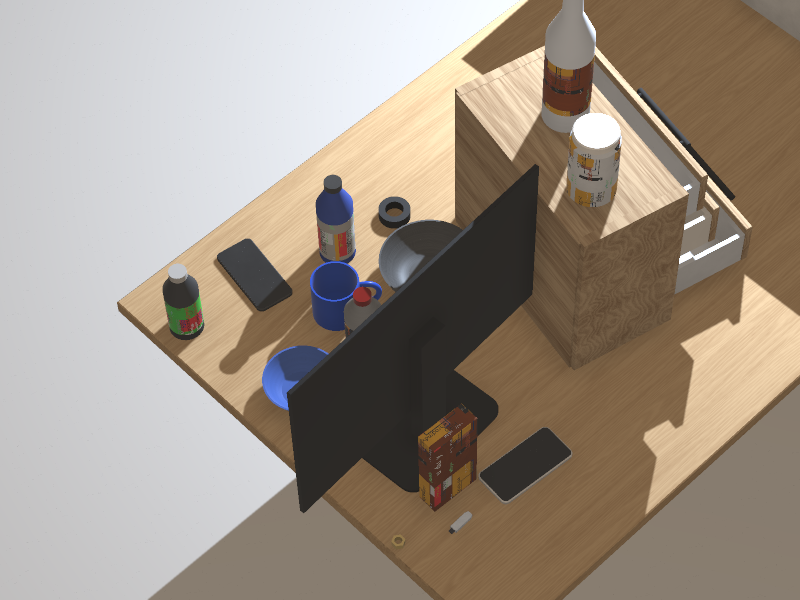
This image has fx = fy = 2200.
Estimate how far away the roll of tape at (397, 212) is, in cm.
378.1
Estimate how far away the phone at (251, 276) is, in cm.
393.7
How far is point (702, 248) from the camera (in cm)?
369.8
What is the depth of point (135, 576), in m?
4.396
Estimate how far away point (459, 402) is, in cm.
354.5
